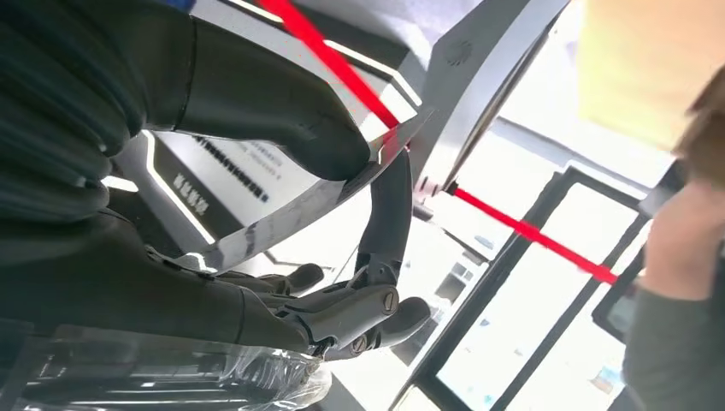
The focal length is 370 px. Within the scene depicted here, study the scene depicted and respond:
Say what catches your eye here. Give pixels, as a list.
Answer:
- thin ID card (319, 199)

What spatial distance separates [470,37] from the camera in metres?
1.160

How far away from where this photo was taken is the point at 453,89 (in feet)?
3.788

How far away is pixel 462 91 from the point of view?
1140mm

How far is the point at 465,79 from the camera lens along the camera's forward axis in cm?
114.4
